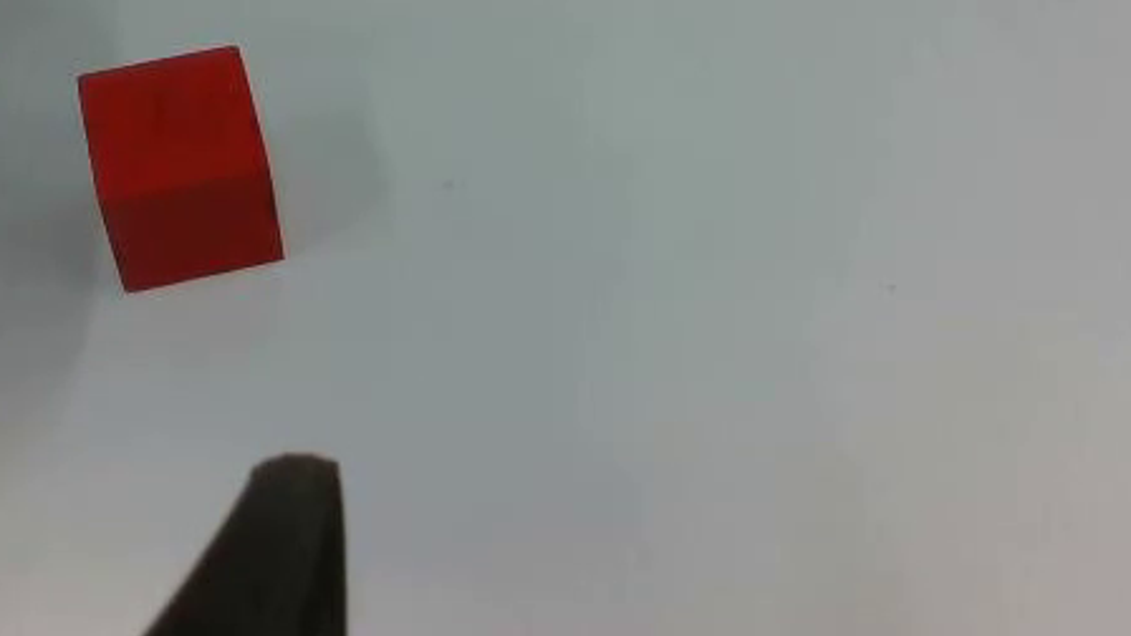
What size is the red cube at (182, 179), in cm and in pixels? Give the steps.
Real size ≈ 6.5 cm
Edge pixels: (159, 62), (201, 275)
Apparent size = √((201 - 159)² + (275 - 62)²) = 217 px
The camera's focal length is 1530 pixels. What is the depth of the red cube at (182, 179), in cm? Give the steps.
Distance from the camera = focal length · real size / apparent size = 1530 · 6.5 / 217 = 45.8 cm
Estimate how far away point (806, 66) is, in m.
0.517
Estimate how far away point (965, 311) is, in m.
0.454
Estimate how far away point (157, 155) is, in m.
0.436
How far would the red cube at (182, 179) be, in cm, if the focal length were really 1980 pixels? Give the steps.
Distance from the camera = focal length · real size / apparent size = 1980 · 6.5 / 217 = 59.3 cm
